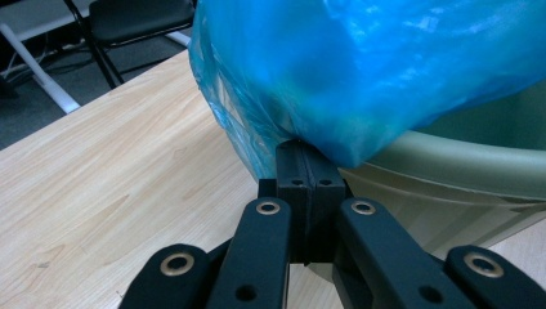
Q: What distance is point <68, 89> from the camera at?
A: I'd estimate 1508 millimetres.
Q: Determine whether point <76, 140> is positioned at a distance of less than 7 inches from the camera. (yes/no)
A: no
